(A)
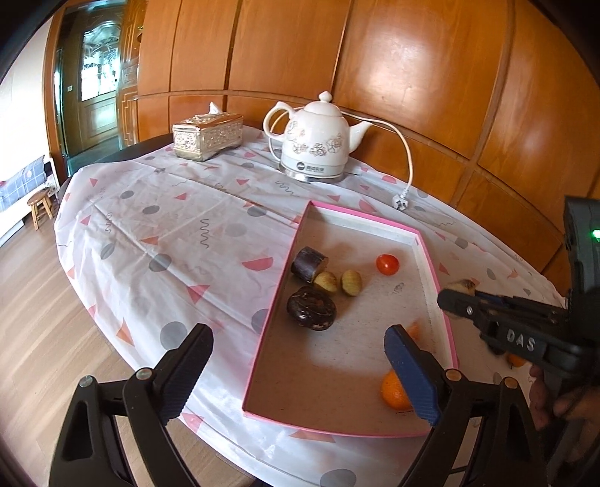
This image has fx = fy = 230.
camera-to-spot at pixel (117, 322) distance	20 cm
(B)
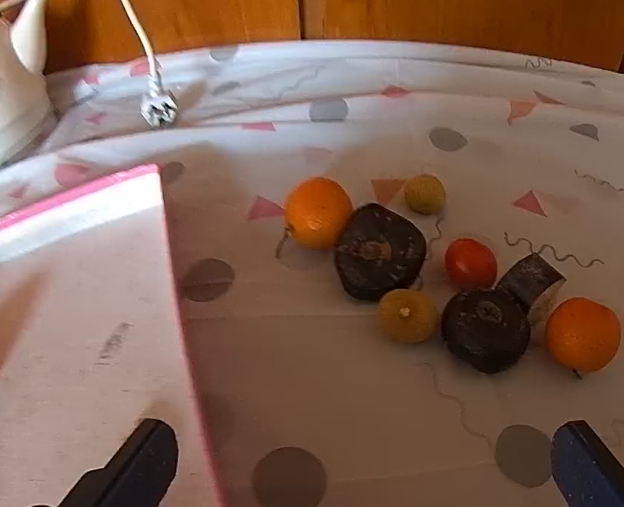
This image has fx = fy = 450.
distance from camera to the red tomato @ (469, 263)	23 cm
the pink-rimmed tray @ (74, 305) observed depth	24 cm
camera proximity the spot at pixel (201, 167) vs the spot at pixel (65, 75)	The spot at pixel (201, 167)
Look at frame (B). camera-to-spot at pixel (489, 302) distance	21 cm
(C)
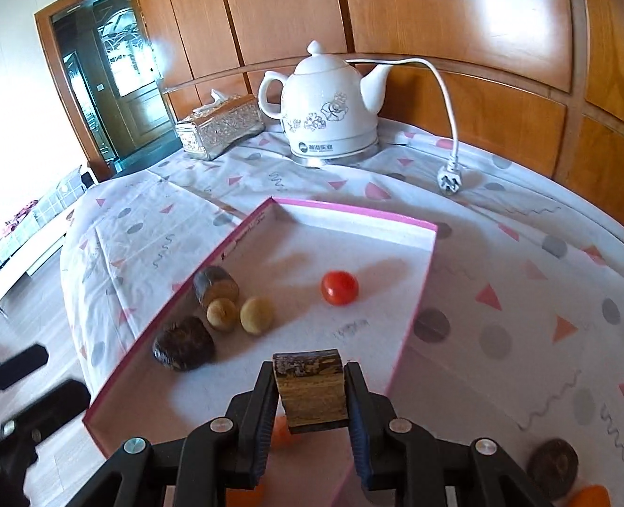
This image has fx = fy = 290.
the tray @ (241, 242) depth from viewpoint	30 cm
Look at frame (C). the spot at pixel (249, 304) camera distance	22 cm
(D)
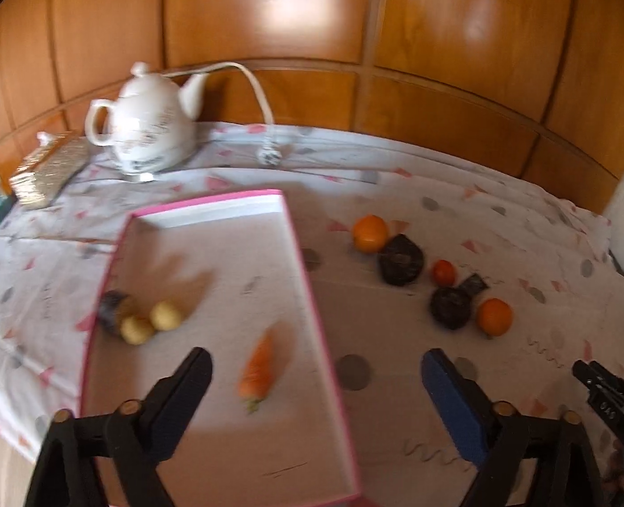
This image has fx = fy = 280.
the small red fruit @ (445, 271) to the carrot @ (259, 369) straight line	20 cm
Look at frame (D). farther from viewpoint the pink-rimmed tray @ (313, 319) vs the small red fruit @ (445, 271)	The small red fruit
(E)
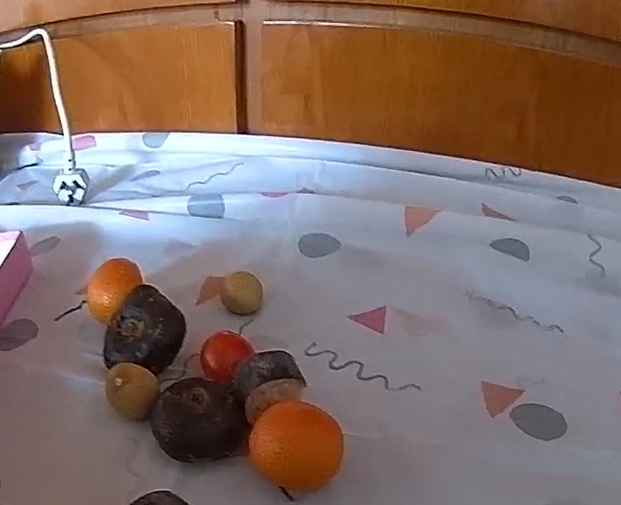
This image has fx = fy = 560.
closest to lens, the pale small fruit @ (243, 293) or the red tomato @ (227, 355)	The red tomato
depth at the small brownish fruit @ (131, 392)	25 cm
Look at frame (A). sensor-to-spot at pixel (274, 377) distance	18 cm
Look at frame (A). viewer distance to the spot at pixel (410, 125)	43 cm
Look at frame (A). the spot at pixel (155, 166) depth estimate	46 cm
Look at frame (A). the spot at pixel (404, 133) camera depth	45 cm
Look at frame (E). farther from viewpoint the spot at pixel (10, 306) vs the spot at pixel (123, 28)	The spot at pixel (123, 28)
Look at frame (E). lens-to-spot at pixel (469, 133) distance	51 cm
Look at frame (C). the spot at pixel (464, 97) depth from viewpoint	35 cm
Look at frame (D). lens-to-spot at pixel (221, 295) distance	24 cm
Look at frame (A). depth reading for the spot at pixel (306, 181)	47 cm
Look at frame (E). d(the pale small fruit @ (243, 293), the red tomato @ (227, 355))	7 cm
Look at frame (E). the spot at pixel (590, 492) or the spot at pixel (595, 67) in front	The spot at pixel (590, 492)
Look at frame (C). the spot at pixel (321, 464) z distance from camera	14 cm
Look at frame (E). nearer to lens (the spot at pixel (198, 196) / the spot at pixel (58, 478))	The spot at pixel (58, 478)
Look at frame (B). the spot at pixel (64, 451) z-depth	18 cm
